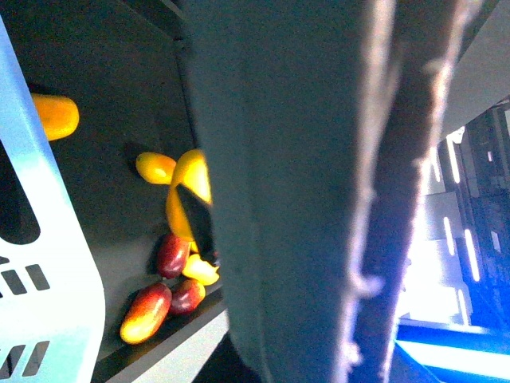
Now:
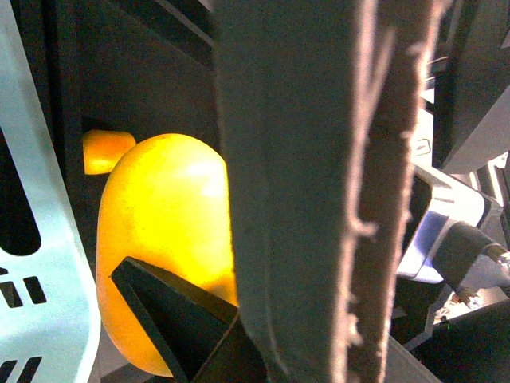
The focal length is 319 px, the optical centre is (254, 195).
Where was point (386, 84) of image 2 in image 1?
on the gripper
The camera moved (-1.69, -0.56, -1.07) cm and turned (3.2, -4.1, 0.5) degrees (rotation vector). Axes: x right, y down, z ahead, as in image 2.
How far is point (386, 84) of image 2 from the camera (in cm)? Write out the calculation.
In image 1: it moves with the camera, so can't triangulate
Estimated depth ≈ 3.8 cm
